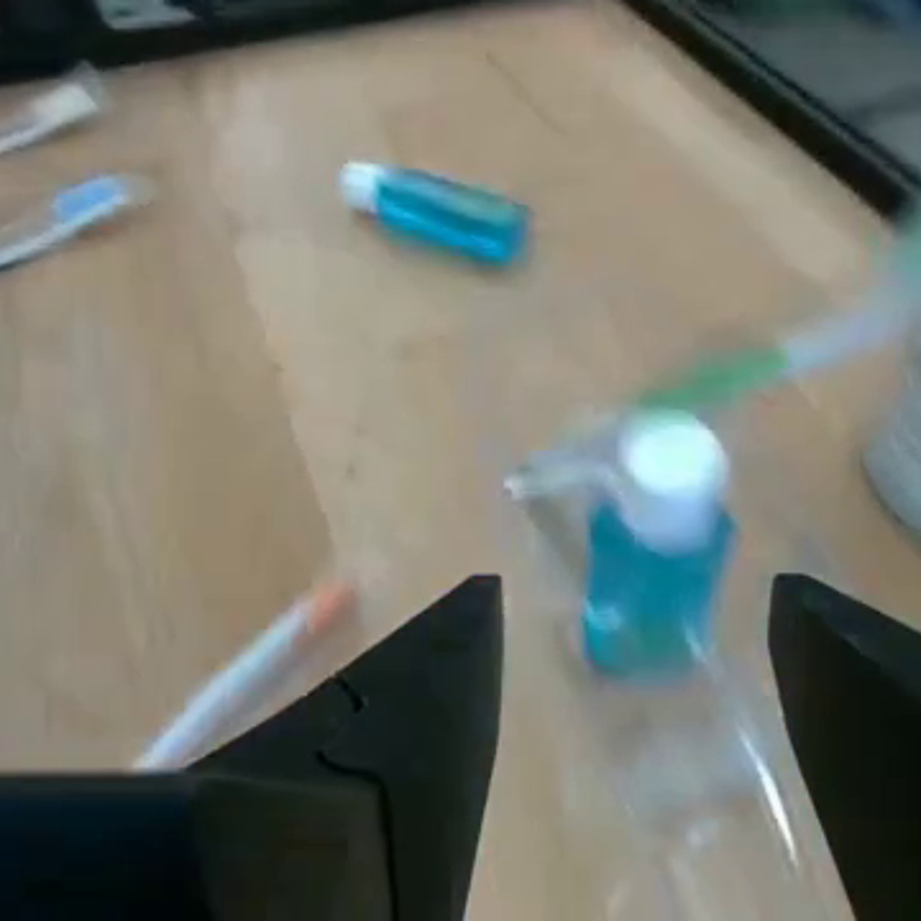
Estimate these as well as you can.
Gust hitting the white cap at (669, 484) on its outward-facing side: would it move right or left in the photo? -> left
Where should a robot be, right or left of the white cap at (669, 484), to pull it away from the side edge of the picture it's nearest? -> left
